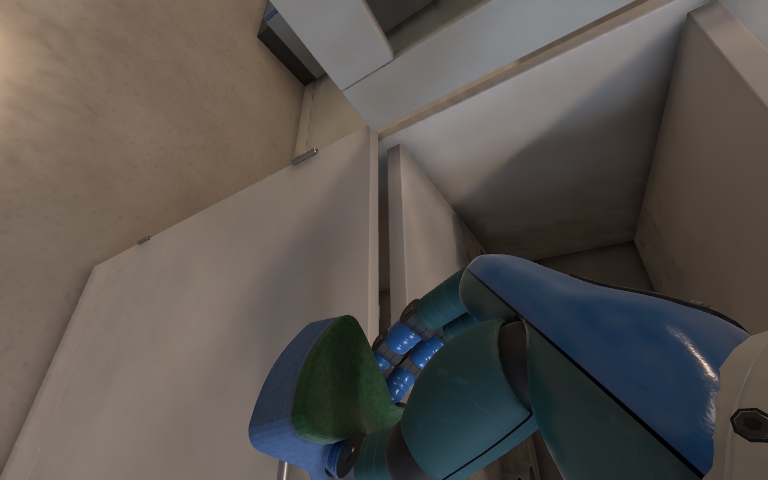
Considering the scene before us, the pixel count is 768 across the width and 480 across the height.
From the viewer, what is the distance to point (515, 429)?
0.243ft

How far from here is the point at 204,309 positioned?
45.3cm

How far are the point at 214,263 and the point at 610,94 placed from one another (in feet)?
1.93

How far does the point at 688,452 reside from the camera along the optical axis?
0.04 metres

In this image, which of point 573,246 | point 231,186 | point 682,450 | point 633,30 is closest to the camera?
point 682,450

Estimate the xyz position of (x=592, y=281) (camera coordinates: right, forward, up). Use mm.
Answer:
(58, 85, -12)

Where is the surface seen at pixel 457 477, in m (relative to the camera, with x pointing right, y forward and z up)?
(0.020, 0.083, -0.064)

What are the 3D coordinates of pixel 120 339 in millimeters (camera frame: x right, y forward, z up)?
(-490, 570, -185)

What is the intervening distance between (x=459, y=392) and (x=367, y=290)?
0.752 feet

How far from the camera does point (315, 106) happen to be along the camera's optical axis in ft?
5.88

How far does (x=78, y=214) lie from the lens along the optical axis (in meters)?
0.85

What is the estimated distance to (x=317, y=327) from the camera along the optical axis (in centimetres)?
16.1

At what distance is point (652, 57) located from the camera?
0.32 m

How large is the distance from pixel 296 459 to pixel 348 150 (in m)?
0.35

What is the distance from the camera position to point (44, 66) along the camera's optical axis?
0.86 m

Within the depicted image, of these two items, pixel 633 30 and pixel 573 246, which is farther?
pixel 573 246

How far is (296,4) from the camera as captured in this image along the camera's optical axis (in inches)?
10.85

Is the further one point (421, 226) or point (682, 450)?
point (421, 226)

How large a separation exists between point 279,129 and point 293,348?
1696 mm

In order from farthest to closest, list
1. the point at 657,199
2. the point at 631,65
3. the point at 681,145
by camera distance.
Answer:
the point at 657,199 > the point at 681,145 > the point at 631,65

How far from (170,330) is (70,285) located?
573mm

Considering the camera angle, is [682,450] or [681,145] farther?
[681,145]

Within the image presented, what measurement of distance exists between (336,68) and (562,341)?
342mm
